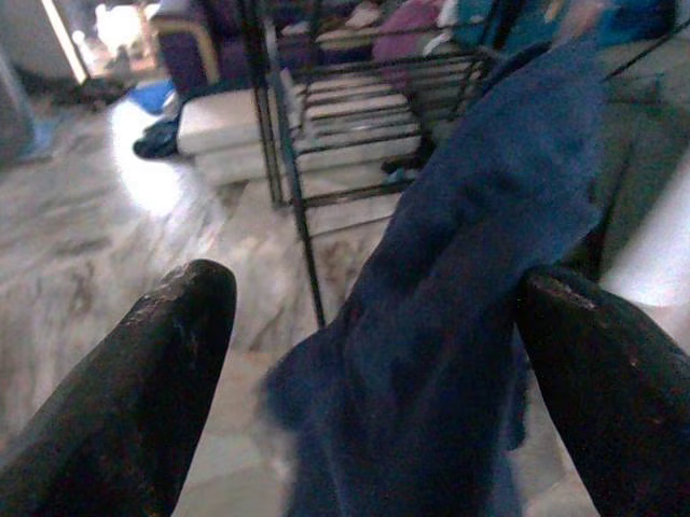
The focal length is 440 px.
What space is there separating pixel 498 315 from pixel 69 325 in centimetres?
119.0

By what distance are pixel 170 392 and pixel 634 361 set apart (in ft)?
0.230

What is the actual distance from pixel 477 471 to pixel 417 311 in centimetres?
3.5

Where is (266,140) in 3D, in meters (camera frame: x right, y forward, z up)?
(-0.205, 1.079, 0.299)

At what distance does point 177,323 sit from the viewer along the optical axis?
70 mm

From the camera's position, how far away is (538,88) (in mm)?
99

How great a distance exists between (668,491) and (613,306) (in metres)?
0.027

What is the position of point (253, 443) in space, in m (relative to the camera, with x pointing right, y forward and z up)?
(-0.183, 0.832, -0.352)

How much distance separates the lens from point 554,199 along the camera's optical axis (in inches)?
3.81

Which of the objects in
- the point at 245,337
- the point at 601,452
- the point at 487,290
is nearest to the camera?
the point at 601,452

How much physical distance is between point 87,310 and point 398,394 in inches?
46.37

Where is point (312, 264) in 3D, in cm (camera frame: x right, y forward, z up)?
(-6.5, 77.2, -0.8)

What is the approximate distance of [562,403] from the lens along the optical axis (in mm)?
81

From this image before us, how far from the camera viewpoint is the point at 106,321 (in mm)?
1045

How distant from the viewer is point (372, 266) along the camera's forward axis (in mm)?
132

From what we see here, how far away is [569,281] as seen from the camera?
81mm

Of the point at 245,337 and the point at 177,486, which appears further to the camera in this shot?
the point at 245,337

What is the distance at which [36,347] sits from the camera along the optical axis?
39.10 inches

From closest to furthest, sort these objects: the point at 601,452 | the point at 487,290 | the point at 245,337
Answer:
the point at 601,452 < the point at 487,290 < the point at 245,337

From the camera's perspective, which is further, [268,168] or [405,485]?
[268,168]

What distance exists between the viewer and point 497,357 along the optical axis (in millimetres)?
91

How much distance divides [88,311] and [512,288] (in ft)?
3.940

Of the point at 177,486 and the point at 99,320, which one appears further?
the point at 99,320
